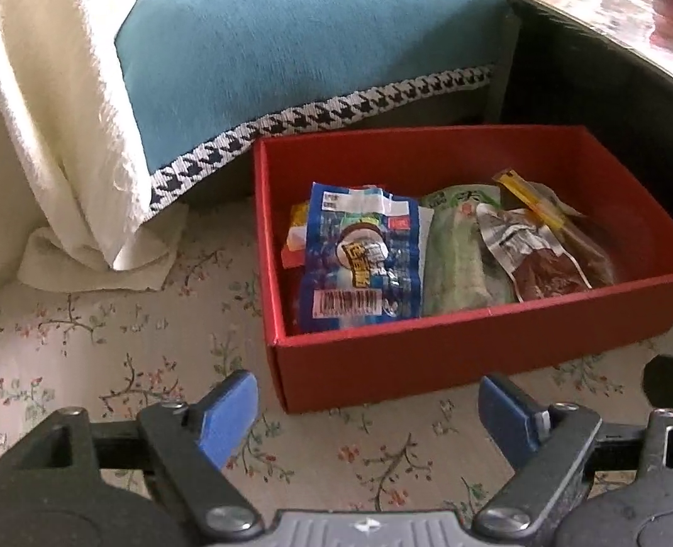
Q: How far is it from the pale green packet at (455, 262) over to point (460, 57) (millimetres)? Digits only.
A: 208
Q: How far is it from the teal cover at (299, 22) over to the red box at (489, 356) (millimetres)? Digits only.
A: 258
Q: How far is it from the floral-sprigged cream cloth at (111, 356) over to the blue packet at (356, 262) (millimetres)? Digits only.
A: 170
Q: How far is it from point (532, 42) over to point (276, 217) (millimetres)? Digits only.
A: 298
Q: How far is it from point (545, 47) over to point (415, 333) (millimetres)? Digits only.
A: 332
